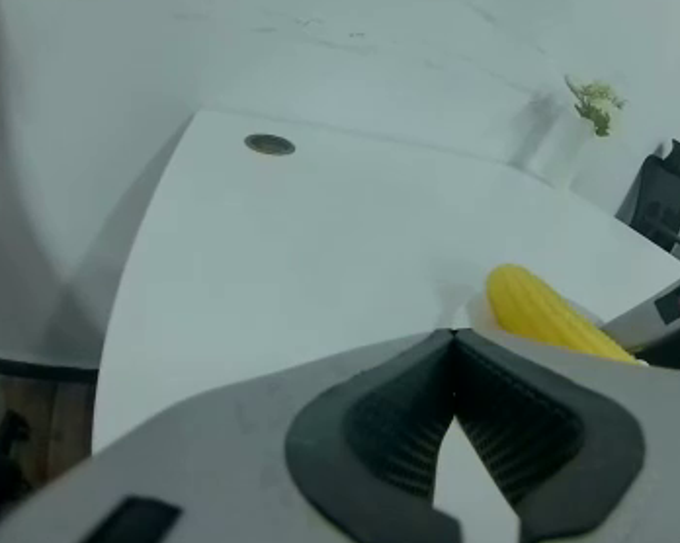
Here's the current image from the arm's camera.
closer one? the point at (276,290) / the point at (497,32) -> The point at (276,290), I think.
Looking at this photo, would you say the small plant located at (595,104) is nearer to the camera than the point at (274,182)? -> no
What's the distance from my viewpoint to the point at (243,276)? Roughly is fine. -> Approximately 22 cm.
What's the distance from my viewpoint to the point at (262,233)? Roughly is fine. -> Depth: 26 cm.
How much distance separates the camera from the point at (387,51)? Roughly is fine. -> Roughly 44 cm.
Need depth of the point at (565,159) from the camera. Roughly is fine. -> Roughly 58 cm from the viewpoint.
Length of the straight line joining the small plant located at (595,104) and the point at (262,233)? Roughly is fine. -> ~78 cm
